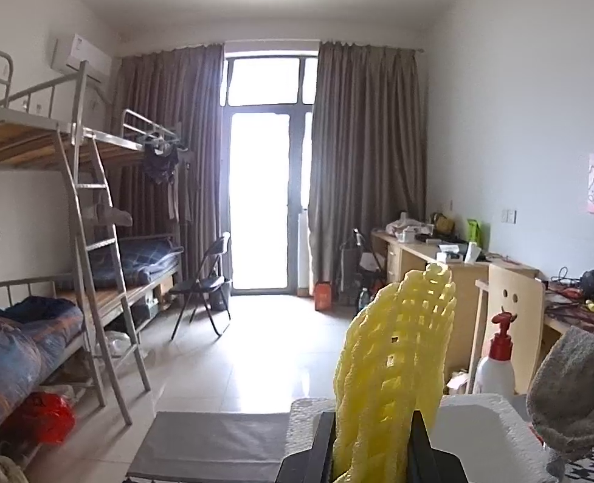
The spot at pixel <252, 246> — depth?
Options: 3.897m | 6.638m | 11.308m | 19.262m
3.897m

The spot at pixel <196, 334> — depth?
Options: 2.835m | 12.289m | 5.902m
2.835m

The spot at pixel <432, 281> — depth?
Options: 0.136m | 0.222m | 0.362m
0.136m

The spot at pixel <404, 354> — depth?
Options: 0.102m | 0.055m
0.102m

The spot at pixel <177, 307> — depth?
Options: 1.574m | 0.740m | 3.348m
3.348m

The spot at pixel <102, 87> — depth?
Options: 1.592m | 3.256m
3.256m

